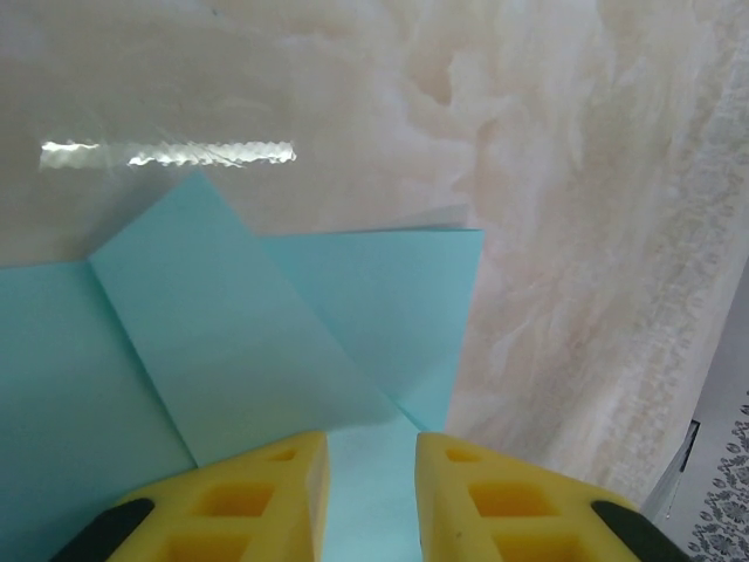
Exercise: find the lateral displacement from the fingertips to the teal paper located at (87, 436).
That's 3.7 cm left.

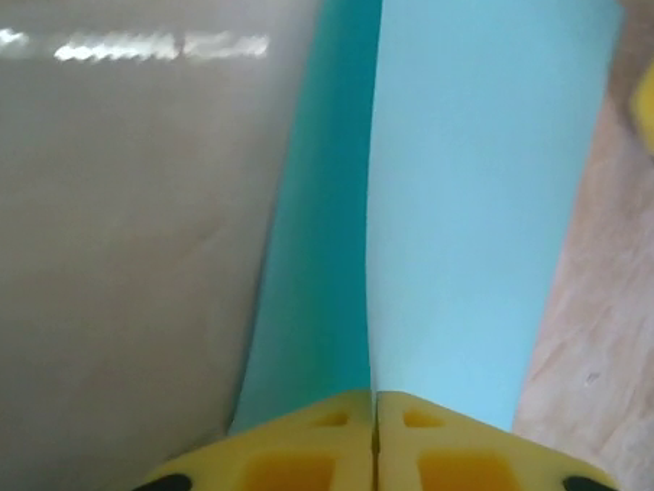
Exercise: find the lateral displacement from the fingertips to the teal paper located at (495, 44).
That's 2.4 cm right.

